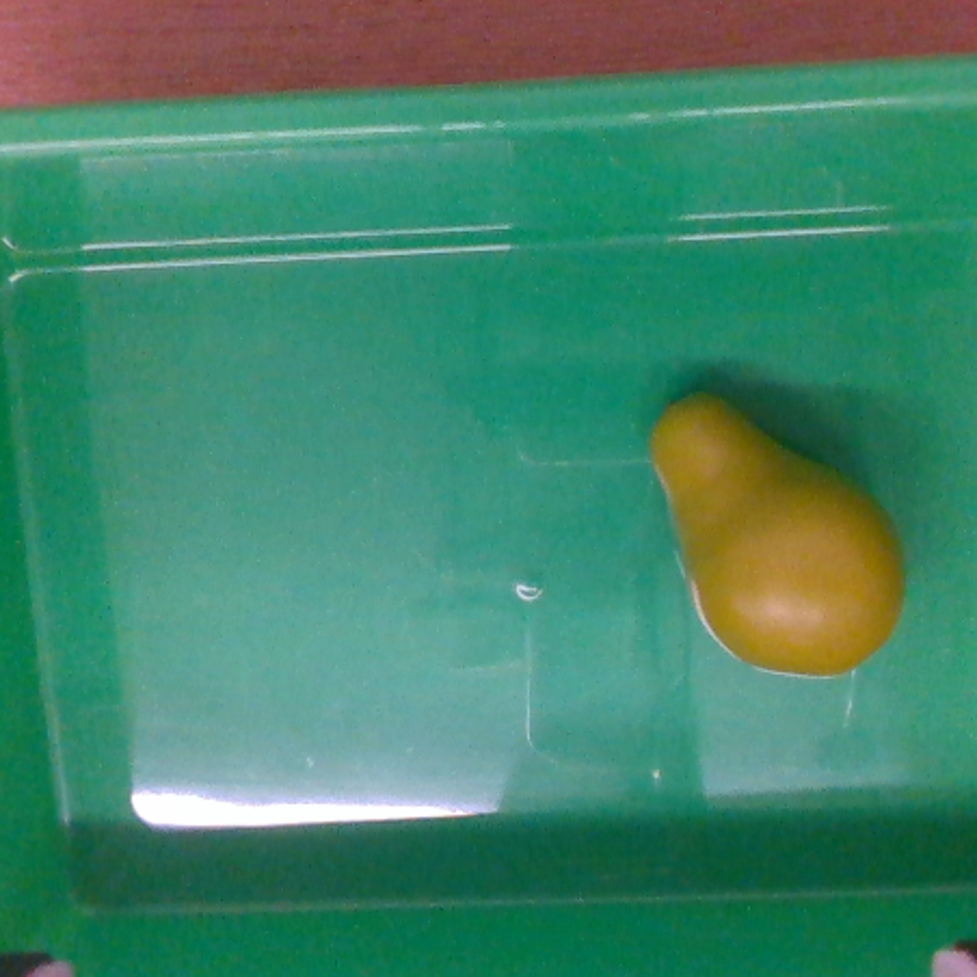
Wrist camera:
Is the claim 'the green plastic bin @ column 260, row 640 is not on the left side of the photo' correct? Answer in JSON.
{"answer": "no"}
I want a half-size crop that excludes the yellow pear-shaped fruit @ column 794, row 558. Which half do I discard, left or right? Answer in JSON.
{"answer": "right"}
If the picture stays fixed, which way must the frame move to put the yellow pear-shaped fruit @ column 794, row 558 in the centre, right or left? Answer in JSON.
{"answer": "right"}
